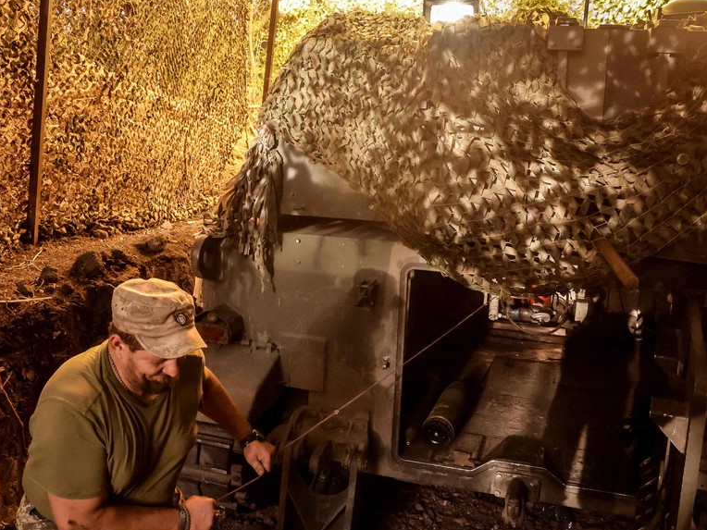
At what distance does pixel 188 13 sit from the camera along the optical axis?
9.18 m

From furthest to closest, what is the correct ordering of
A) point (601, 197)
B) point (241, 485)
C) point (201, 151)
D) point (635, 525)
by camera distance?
point (201, 151) > point (635, 525) > point (241, 485) > point (601, 197)

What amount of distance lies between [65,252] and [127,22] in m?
2.86

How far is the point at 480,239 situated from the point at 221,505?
1.85 meters

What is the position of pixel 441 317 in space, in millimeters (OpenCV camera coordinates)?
(617, 370, 5080)

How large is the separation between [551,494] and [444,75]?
6.81 feet

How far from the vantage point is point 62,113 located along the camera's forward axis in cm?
648

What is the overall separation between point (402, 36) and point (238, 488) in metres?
2.32

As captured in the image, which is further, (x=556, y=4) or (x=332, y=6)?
(x=332, y=6)

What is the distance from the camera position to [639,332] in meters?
6.03

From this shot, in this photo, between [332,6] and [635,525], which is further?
[332,6]

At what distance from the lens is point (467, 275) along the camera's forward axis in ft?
10.9

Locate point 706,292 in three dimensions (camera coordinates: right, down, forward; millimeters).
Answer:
(1660, 131, 3475)

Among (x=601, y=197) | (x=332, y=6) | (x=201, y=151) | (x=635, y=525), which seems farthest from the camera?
(x=332, y=6)

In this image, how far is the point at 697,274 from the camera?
3544 mm

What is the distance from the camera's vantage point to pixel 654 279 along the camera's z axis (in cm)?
357

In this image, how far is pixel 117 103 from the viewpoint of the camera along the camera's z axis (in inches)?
295

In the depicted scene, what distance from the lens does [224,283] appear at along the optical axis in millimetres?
4132

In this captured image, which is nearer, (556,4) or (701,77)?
(701,77)

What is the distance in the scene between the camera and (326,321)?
3.96m

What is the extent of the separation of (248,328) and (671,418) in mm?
2213

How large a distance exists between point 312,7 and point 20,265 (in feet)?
36.2

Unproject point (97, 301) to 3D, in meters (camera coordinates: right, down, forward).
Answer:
(-1.97, 0.29, 5.47)
